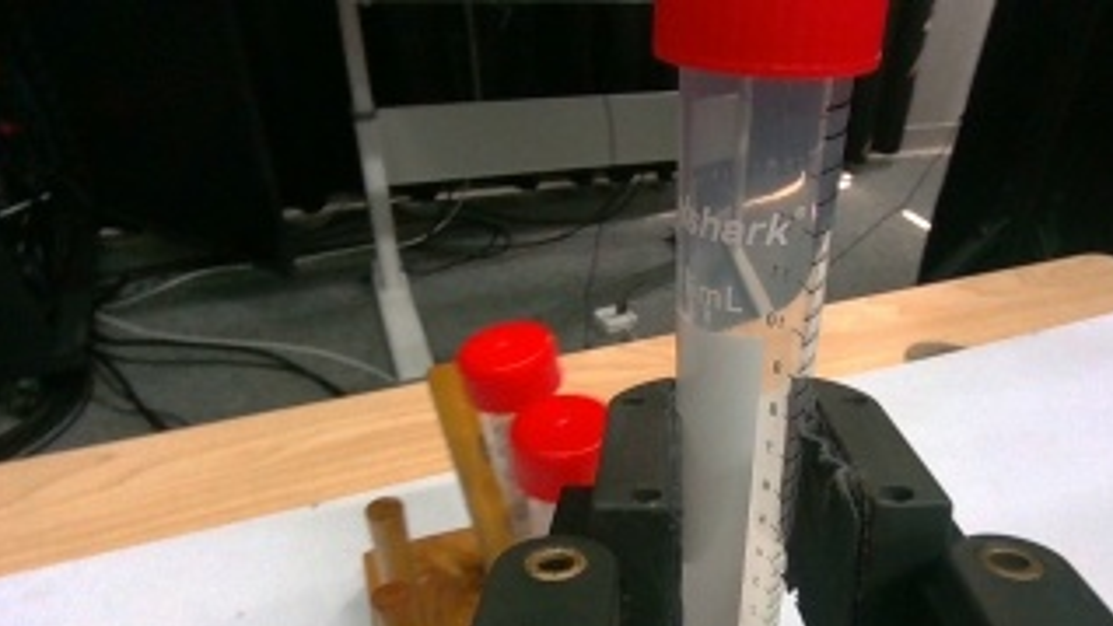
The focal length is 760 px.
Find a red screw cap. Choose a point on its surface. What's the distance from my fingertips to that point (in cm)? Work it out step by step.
Where the fingertips would meet: at (729, 471), depth ≈ 11.4 cm
Red screw cap: at (509, 354), depth ≈ 15.6 cm
Forward = object depth - fingertip depth = 15.6 - 11.4 = 4.2 cm
Right of the fingertips ≈ -4.2 cm
Down from the fingertips ≈ -2.1 cm
Straight-line distance = √(forward² + right² + down²) = √(4.2² + (-4.2)² + (-2.1)²) = 6.3 cm
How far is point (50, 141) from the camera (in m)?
1.515
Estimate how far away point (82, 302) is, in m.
1.405
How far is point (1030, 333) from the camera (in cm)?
45.0
